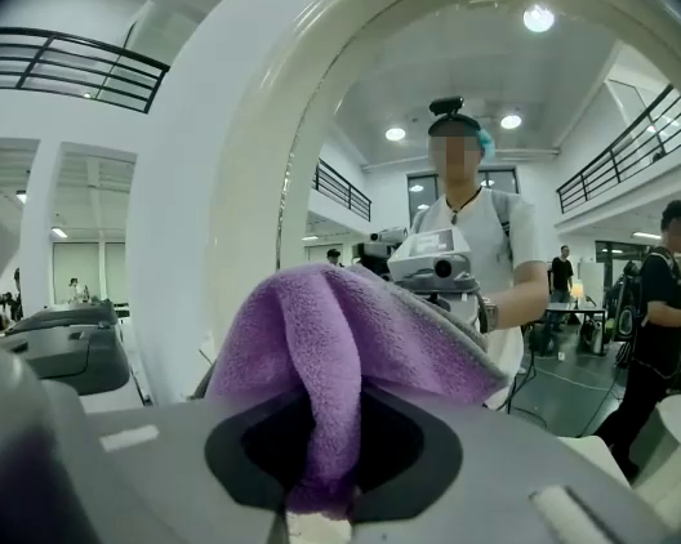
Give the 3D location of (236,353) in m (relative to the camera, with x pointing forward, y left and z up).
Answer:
(0.089, 0.054, -0.042)

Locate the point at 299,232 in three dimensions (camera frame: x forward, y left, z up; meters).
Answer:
(0.162, 0.034, 0.034)

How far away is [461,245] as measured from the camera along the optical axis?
20.5cm

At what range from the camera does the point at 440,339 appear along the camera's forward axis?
9.3 centimetres

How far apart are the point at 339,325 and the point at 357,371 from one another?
0.94 inches

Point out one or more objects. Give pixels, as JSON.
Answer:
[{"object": "mirror", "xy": [574, 138]}]

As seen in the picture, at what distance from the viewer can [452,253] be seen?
19.9 cm

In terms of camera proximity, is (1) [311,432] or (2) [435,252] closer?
(1) [311,432]

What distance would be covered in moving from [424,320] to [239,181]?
15.8 centimetres

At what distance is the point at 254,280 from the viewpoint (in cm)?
13.7

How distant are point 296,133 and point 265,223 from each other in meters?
0.077

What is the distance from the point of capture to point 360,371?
8.6 cm

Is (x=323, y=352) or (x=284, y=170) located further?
(x=284, y=170)

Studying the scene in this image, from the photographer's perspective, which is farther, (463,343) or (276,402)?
(463,343)

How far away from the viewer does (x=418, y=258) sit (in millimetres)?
219

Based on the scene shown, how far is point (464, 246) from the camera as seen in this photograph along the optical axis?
7.84 inches

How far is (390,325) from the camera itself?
0.095m

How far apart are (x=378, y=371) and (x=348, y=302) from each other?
39mm
